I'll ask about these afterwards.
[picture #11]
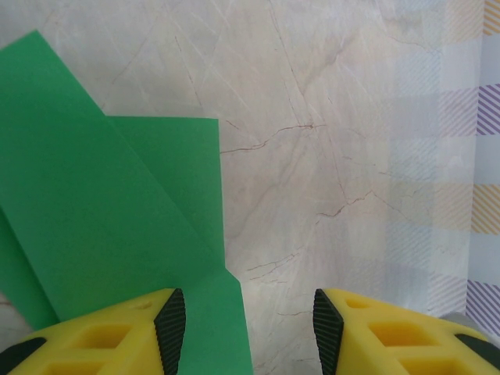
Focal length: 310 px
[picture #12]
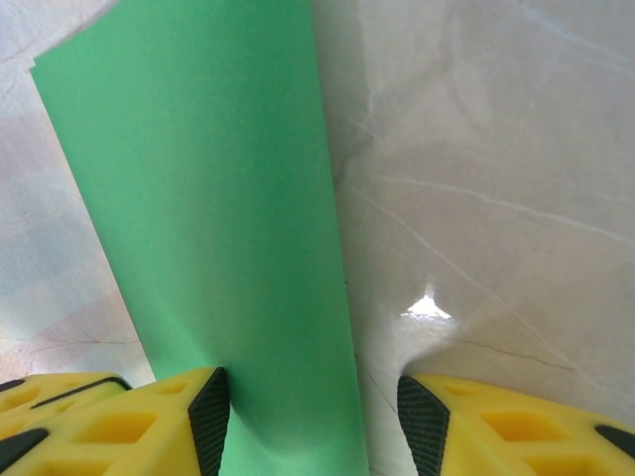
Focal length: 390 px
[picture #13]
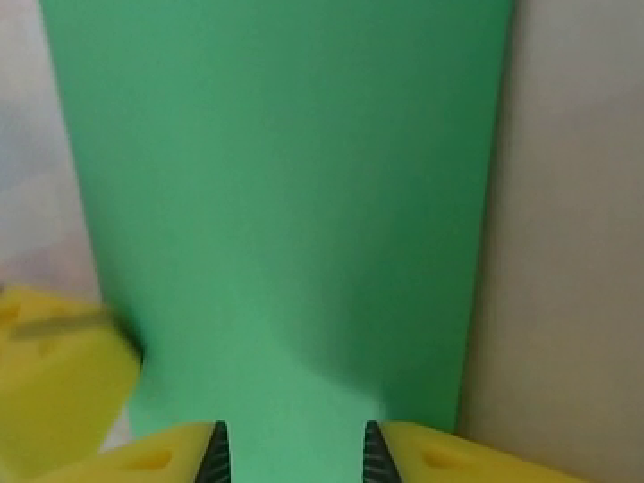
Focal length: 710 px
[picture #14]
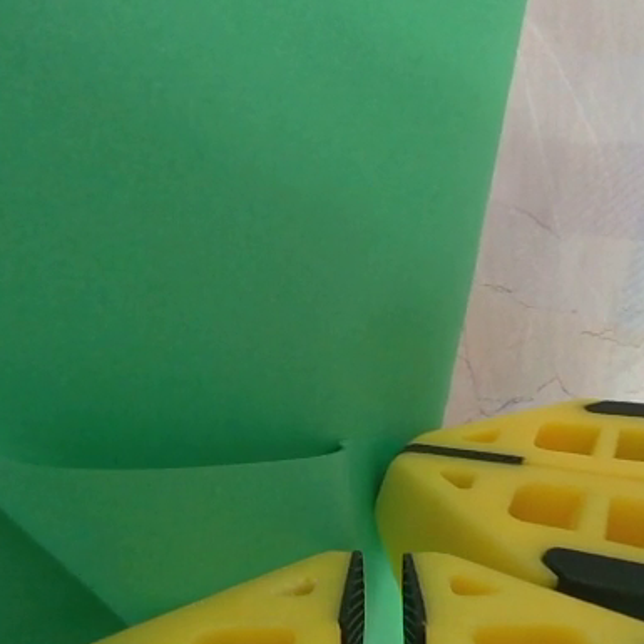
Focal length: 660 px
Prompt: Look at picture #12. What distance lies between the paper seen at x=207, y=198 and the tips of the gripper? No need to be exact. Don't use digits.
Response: five centimetres

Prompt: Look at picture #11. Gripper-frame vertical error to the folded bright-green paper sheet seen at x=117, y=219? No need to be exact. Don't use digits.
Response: up: three centimetres

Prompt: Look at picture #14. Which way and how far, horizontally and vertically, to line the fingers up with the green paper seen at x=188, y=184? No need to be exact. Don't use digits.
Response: left: two centimetres, up: five centimetres

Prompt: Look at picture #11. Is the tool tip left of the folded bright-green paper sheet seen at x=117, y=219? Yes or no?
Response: no

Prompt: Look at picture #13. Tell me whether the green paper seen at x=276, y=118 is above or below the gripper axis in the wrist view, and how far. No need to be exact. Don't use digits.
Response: up: four centimetres

